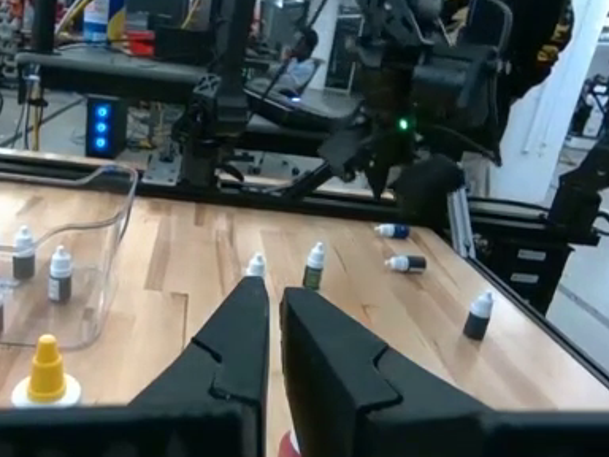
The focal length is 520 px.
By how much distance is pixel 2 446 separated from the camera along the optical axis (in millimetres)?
32

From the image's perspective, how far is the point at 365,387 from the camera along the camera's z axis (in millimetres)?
65

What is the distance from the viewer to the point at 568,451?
3.9 centimetres

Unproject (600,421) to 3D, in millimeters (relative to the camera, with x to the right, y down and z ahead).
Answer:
(20, 13, 39)

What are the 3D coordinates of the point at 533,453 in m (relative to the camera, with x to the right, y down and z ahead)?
(0.016, 0.015, 0.038)

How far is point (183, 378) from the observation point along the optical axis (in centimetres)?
6.3

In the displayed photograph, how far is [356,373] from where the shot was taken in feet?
0.22

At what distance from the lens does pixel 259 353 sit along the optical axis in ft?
0.23

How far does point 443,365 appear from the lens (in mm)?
404

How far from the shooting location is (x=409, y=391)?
6.4 centimetres

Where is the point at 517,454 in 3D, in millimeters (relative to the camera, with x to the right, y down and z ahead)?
(14, 16, 38)

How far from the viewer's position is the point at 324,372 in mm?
73
